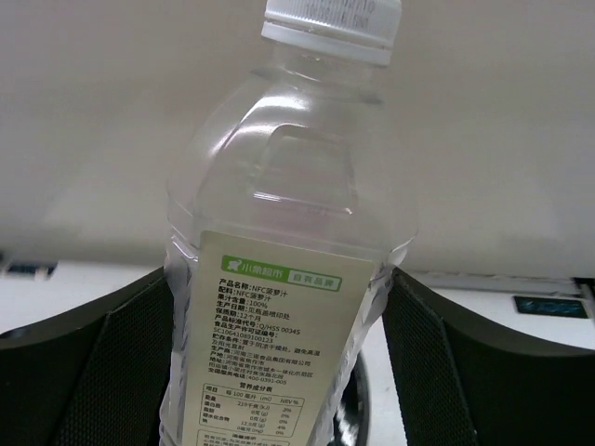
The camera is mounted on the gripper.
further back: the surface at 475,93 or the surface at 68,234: the surface at 68,234
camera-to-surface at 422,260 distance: 24.8 inches
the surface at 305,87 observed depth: 16.0 inches
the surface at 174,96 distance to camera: 17.4 inches
